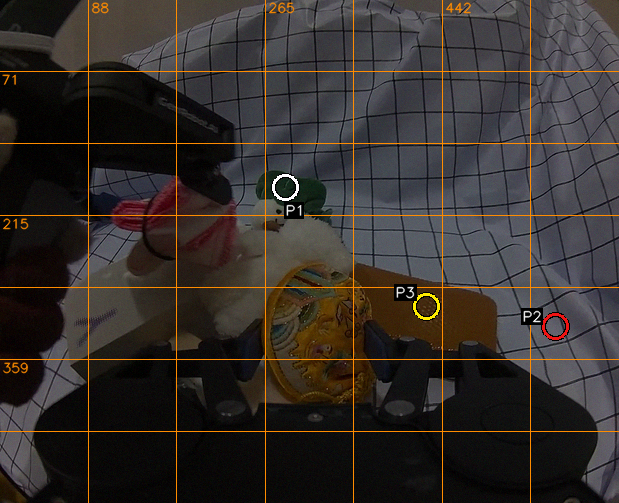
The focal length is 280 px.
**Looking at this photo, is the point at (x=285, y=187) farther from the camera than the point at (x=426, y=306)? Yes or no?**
yes

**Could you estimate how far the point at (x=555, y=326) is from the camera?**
Roughly 7.3 inches.

